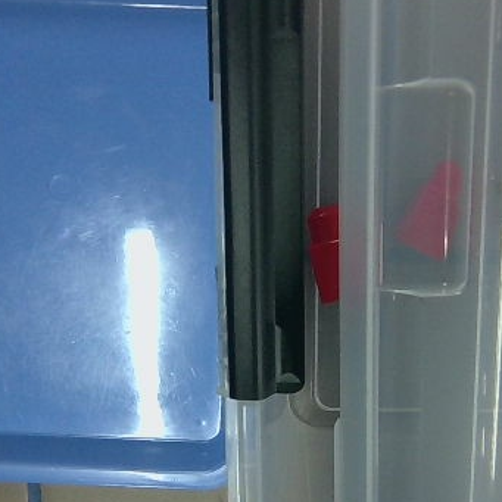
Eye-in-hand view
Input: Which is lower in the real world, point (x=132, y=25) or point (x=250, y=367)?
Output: point (x=132, y=25)
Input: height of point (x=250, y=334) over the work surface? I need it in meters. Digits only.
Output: 0.171
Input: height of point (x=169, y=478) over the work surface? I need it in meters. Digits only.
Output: 0.023
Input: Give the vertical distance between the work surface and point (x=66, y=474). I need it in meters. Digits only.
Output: 0.023
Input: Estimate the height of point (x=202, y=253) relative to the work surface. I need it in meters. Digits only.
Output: 0.000
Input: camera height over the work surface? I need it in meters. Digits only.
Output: 0.450
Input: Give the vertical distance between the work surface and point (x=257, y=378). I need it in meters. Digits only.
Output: 0.171
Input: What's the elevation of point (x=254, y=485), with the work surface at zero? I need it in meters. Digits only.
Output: 0.164
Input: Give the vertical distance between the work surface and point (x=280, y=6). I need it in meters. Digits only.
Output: 0.168
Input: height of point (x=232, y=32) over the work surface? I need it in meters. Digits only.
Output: 0.174
